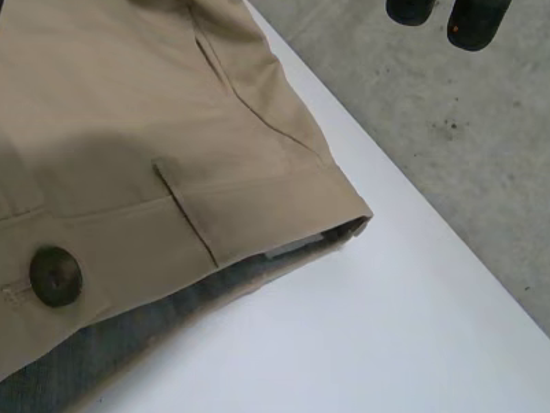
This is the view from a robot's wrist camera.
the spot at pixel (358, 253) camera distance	376 mm
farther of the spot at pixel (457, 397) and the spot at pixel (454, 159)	the spot at pixel (454, 159)
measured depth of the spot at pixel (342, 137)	558 mm
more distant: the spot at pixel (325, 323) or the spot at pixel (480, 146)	the spot at pixel (480, 146)
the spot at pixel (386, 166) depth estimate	604 mm
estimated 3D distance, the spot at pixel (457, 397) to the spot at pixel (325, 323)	113 mm
